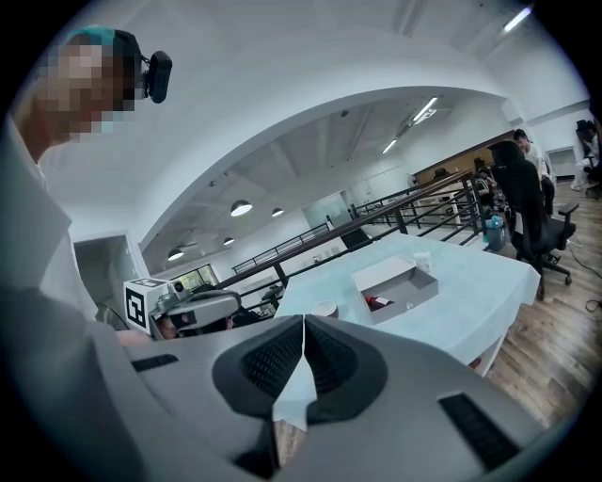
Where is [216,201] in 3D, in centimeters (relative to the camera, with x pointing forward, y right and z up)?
(428.0, -298.5, 138.2)

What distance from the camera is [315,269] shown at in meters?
1.181

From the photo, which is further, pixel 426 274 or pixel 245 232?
pixel 245 232

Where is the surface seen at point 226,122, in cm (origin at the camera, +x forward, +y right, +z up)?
(116.3, -86.1, 132.0)

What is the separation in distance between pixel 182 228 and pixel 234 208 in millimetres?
3145

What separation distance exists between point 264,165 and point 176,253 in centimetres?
378.7

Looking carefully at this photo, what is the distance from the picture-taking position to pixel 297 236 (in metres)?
6.699

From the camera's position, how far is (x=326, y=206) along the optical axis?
657.0 cm

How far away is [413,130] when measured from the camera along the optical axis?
12.540 feet

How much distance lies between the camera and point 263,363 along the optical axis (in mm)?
65

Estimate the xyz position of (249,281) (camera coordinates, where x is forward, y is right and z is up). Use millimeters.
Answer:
(6368, -2600, -1845)

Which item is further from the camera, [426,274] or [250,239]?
[250,239]

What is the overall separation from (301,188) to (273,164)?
2180mm

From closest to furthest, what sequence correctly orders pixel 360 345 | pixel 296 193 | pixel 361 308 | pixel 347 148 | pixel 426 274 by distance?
pixel 360 345
pixel 426 274
pixel 361 308
pixel 347 148
pixel 296 193

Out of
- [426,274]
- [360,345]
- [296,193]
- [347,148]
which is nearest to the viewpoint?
[360,345]

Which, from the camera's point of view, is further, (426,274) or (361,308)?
(361,308)

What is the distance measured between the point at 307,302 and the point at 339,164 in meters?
6.696

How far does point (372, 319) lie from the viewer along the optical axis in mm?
381

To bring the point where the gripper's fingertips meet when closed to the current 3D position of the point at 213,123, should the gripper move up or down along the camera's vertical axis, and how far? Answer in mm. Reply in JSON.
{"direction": "up", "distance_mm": 1425}

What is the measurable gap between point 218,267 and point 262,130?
23.992 ft

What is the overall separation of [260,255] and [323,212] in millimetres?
3746

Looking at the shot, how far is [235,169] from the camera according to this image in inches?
140.43

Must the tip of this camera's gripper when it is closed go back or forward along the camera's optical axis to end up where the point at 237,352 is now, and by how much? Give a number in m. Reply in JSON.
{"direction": "back", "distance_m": 0.048}

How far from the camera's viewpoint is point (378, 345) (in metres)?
0.064

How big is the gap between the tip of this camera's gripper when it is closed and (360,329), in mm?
51

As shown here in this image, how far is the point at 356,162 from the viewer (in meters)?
5.803

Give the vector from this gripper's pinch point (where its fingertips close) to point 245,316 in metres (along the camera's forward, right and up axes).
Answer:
(1.065, -0.535, -0.639)
